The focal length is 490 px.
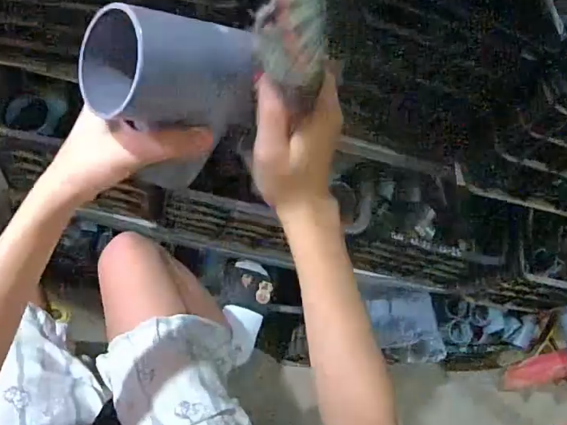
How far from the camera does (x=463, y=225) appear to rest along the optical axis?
2.927ft

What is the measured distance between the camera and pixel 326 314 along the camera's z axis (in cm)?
36.5

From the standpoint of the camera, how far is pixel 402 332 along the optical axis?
1003mm

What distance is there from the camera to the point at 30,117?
24.68 inches

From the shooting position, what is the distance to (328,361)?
14.56 inches

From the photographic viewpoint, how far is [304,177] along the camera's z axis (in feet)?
1.069

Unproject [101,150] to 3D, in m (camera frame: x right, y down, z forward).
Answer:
(-0.111, -0.037, 0.287)

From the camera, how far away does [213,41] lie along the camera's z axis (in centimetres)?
28.1

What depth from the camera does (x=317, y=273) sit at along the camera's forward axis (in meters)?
0.362

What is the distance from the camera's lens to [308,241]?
1.161ft

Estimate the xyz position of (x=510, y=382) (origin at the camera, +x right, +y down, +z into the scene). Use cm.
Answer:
(67.2, 50.6, 125.9)

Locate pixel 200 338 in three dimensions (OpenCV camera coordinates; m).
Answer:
(-0.090, 0.149, 0.558)
